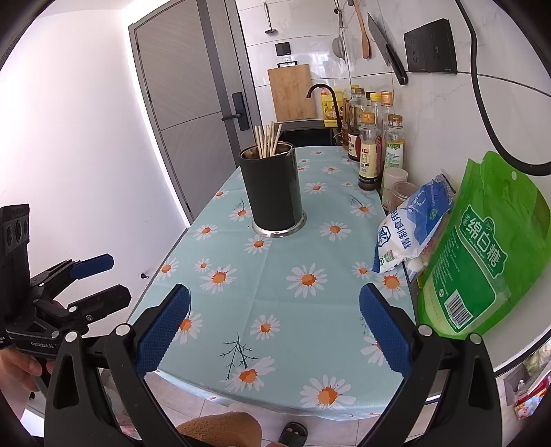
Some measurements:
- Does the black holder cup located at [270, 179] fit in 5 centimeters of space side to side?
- no
